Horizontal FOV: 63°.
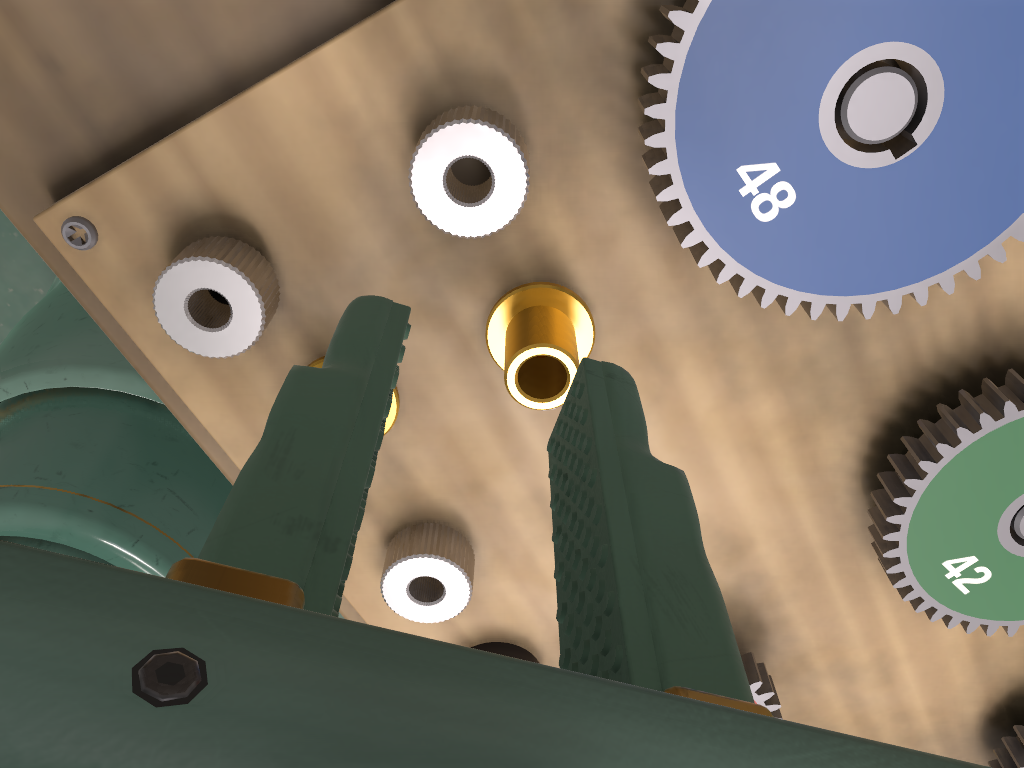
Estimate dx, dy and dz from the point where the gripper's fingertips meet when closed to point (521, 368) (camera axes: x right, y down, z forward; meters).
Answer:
(0.008, -0.003, 0.068)

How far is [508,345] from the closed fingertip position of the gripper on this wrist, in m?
0.063

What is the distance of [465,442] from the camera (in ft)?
0.819

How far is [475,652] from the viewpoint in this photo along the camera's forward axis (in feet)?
0.216

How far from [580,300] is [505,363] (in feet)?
0.098

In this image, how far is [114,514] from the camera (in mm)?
560

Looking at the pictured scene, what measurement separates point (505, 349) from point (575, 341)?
1.8 cm

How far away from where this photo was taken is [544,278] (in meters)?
0.224

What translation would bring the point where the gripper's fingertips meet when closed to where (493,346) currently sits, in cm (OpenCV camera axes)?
(0.0, -0.9, 7.8)

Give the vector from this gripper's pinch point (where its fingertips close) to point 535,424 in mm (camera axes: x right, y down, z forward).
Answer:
(12, 13, 94)

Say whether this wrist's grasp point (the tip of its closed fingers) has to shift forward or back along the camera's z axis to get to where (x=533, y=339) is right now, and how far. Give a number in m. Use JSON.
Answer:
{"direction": "forward", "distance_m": 0.054}

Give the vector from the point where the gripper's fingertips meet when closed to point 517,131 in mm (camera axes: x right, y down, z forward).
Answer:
(7, -60, 51)

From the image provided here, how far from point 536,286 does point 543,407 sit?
3.3 cm

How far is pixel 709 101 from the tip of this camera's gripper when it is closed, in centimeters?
7.9

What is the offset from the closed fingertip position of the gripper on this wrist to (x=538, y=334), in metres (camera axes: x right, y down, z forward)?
(0.012, -0.011, 0.056)

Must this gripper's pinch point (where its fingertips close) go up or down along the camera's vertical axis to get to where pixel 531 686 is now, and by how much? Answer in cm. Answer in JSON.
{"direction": "down", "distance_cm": 2.4}

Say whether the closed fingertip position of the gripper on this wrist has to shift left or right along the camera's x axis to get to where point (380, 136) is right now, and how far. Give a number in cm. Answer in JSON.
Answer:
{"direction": "left", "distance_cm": 2.7}

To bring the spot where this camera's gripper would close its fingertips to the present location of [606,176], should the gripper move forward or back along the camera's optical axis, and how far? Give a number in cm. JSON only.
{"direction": "forward", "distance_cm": 5.8}

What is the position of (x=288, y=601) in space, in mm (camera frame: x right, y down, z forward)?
(-20, 20, 77)

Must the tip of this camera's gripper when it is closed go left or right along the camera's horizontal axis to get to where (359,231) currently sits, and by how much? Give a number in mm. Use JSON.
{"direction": "left", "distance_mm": 34}
